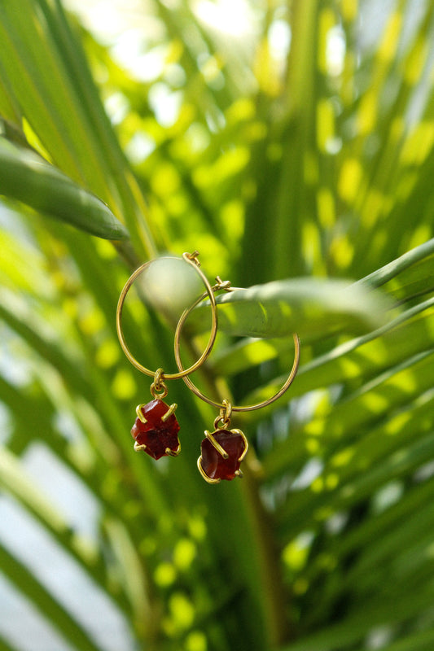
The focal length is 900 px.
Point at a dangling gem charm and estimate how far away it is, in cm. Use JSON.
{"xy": [156, 425], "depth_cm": 16.4}
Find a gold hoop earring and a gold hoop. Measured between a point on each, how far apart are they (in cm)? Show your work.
Gold hoop earring: pixel (156, 412), depth ≈ 16.5 cm
Gold hoop: pixel (186, 312), depth ≈ 15.6 cm
Gap in the image plane ≈ 1.9 cm
Depth gap = 16.5 - 15.6 = 0.9 cm
Total distance = sqrt(gap in the image plane^2 + depth gap^2) = sqrt(1.9^2 + 0.9^2) = 2.1 cm
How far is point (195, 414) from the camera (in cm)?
20.9
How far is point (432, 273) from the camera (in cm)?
13.0
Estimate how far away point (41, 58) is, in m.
0.155
